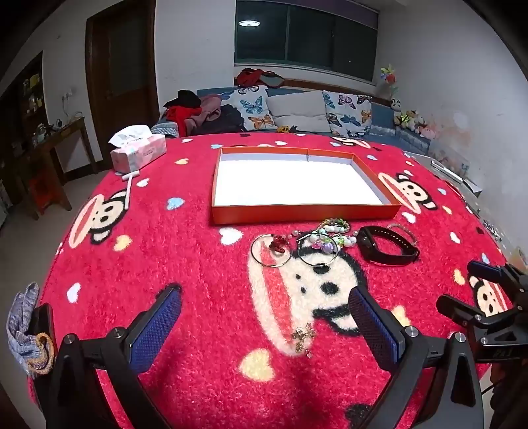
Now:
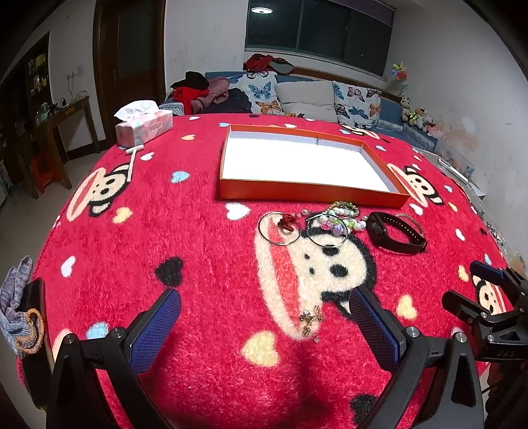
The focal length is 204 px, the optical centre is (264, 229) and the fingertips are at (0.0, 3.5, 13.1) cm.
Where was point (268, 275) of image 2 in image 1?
[261, 297]
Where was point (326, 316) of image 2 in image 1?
[318, 332]
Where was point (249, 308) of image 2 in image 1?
[245, 328]
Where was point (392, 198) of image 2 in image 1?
[384, 209]
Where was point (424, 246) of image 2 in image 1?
[417, 255]
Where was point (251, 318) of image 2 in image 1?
[247, 337]
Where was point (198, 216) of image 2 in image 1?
[193, 243]
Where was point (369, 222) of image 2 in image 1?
[359, 236]
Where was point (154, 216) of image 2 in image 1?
[152, 244]
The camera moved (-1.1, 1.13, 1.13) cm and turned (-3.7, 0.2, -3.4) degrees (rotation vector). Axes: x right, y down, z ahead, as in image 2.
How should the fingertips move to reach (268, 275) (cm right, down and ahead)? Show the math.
Match in image 1: (261, 297)
Lens distortion: small
Corrected for the turn = (261, 297) rotated by (3.7, -0.2, 3.4) degrees = (257, 282)
Parallax in x = 257 − 268 = -11 px
Pixels from centre = 257 − 264 = -7 px
Depth = (focal length × move right − pixels from centre × move ahead) / parallax = (204 × (-1.1) − (-7) × 1.13) / (-11) = (-224.4 − (-7.91)) / (-11) = -216.49 / (-11) = 19.7 cm
Right of the camera = (x − centre x) × depth / focal length = (268 − 264) × 19.7 / 204 = 0.4 cm
Down from the camera = (y − centre y) × depth / focal length = (275 − 229) × 19.7 / 204 = 4.4 cm
Offset = (right, down, depth) − fingertips = (0.4, 4.4, 19.7) − (0.0, 3.5, 13.1) = (0.4, 0.9, 6.6) cm
Between the fingers? no
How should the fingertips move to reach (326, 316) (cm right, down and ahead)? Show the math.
Match in image 1: (318, 332)
Lens distortion: large, but it has little effect on this depth
Corrected for the turn = (318, 332) rotated by (3.7, -0.2, 3.4) degrees = (310, 319)
Parallax in x = 310 − 326 = -16 px
Pixels from centre = 310 − 264 = 46 px
Depth = (focal length × move right − pixels from centre × move ahead) / parallax = (204 × (-1.1) − 46 × 1.13) / (-16) = (-224.4 − 51.98) / (-16) = -276.38 / (-16) = 17.3 cm
Right of the camera ≈ 5.8 cm
Down from the camera ≈ 8.1 cm
Offset = (right, down, depth) − fingertips = (5.8, 8.1, 17.3) − (0.0, 3.5, 13.1) = (5.8, 4.6, 4.2) cm
Between the fingers? no
